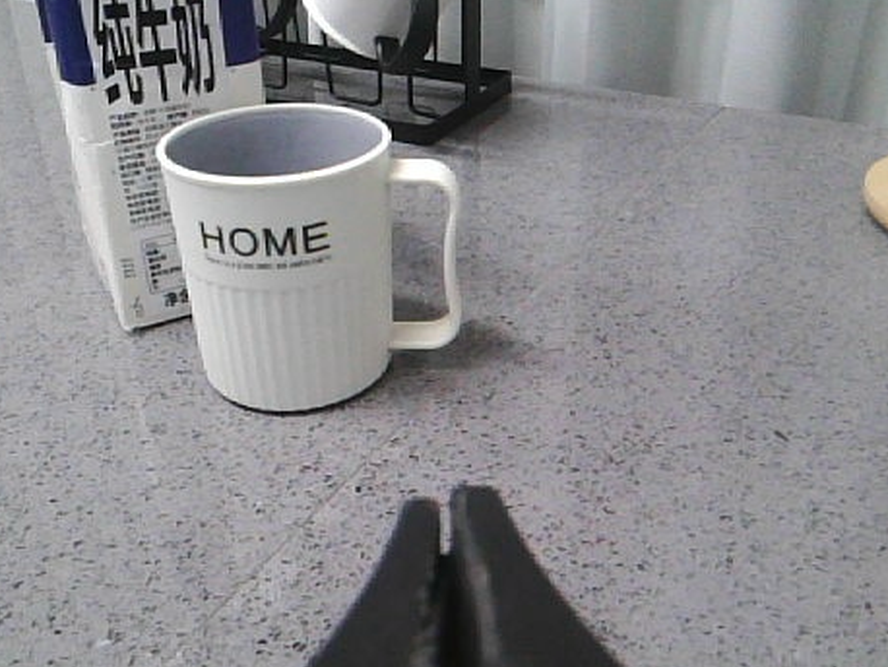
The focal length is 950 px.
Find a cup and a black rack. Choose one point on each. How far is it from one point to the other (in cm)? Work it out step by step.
Cup: pixel (278, 189), depth ≈ 30.7 cm
Black rack: pixel (425, 97), depth ≈ 68.5 cm
Gap across the image ≈ 11.9 cm
Depth gap = 68.5 − 30.7 = 37.8 cm
Distance = √(gap across the image² + depth gap²) = √(11.9² + 37.8²) = 39.6 cm
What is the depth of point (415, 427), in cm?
35.3
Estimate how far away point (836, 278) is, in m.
0.446
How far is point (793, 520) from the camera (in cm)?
30.7
